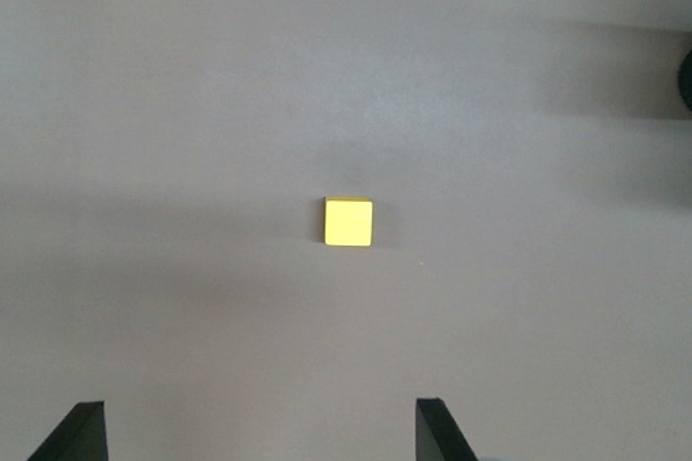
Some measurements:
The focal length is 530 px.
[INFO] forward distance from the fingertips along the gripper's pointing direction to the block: 41.8 cm
